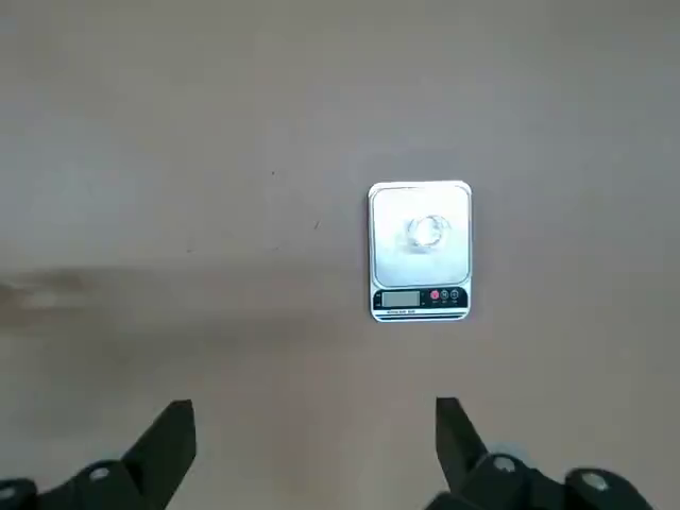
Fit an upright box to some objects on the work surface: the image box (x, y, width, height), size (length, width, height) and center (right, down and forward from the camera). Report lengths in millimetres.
1. silver digital scale: [369, 181, 103, 141], [200, 144, 32], [115, -4, 597] mm

